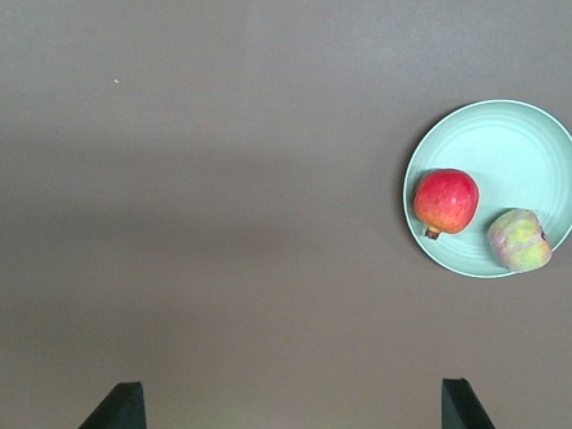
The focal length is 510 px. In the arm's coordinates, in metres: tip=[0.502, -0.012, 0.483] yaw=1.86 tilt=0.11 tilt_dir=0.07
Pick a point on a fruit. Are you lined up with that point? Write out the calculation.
Fruit: pixel (446, 198)
Spot straight below the gripper: (323, 169)
Offset right in the picture ~ 0.141 m
Offset up in the picture ~ -0.023 m
Picture right, in the arm's axes = (cos(yaw), sin(yaw)) = (cos(1.86), sin(1.86)) = (-0.285, 0.958)
Picture up, in the arm's axes = (-sin(yaw), cos(yaw)) = (-0.958, -0.285)
Move = offset right * picture right + offset up * picture up = 0.141 * (-0.285, 0.958) + (-0.023) * (-0.958, -0.285) = (-0.018, 0.142) m
New position = tip + move = (0.502, -0.012) + (-0.018, 0.142) = (0.484, 0.130) m
Length of the move = sqrt((-0.018)**2 + 0.142**2) = 0.143 m
Lined up (within 0.02 m)? 0.143 >= 0.02, so no
